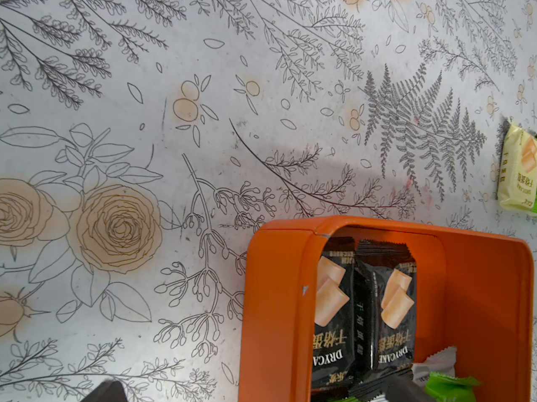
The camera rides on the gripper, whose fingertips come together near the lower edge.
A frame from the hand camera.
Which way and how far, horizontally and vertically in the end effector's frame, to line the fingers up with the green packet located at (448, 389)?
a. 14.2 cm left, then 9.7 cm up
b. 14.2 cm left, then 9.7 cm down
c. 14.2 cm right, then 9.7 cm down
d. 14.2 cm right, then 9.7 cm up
c

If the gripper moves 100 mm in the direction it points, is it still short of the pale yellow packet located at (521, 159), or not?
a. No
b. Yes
b

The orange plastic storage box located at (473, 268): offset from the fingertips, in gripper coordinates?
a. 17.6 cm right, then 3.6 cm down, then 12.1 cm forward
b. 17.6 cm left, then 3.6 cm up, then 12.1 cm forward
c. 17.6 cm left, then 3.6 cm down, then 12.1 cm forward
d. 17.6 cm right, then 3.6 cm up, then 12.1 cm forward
a

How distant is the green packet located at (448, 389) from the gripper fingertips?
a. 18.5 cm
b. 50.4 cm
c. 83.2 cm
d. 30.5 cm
a

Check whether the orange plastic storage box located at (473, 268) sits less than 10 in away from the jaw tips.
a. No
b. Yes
b

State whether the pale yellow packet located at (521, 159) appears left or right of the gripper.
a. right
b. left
a

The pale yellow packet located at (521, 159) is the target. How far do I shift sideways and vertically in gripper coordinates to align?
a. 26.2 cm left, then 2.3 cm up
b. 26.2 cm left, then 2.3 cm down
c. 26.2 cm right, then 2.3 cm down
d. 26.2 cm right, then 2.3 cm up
d

